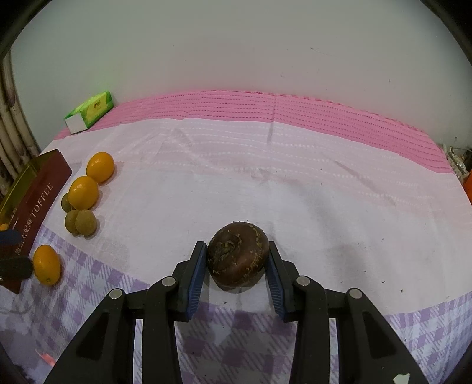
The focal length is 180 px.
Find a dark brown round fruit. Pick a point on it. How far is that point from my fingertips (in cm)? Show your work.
Where the fingertips would meet: pixel (236, 250), depth ≈ 12.9 cm
Dark brown round fruit: pixel (238, 258), depth ≈ 9.5 cm
Ahead = object depth − fingertip depth = 9.5 − 12.9 = -3.4 cm
Right of the fingertips ≈ 0.1 cm
Down from the fingertips ≈ -0.5 cm
Total distance = √(ahead² + right² + down²) = √((-3.4)² + 0.1² + (-0.5)²) = 3.4 cm
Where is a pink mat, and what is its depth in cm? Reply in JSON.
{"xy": [265, 109], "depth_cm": 27.9}
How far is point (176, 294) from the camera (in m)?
0.072
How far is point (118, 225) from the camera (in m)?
0.144
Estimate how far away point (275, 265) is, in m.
0.090
